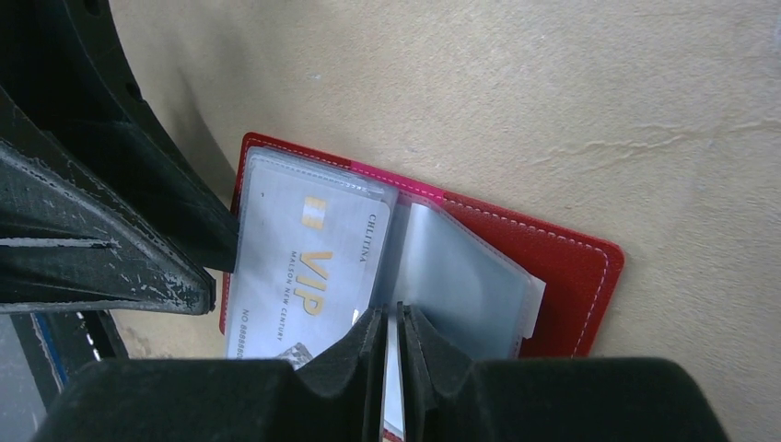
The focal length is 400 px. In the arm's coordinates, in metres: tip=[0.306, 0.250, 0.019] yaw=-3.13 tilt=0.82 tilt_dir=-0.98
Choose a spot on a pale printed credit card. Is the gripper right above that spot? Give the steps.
Pale printed credit card: pixel (313, 225)
Where the gripper would land: (392, 322)
Gap right in the picture ≈ -0.027 m
Gap up in the picture ≈ 0.036 m
Picture right, in the arm's axes = (cos(yaw), sin(yaw)) = (cos(-3.13), sin(-3.13)) = (-1.000, -0.012)
Picture up, in the arm's axes = (-sin(yaw), cos(yaw)) = (0.012, -1.000)
Move = gap right × picture right + gap up × picture up = -0.027 × (-1.000, -0.012) + 0.036 × (0.012, -1.000) = (0.027, -0.036) m
Goal = tip + move = (0.306, 0.250) + (0.027, -0.036) = (0.333, 0.214) m
Length of the move = √(0.027² + (-0.036)²) = 0.045 m
Lined up (within 0.02 m)? 0.045 ≥ 0.02, so no
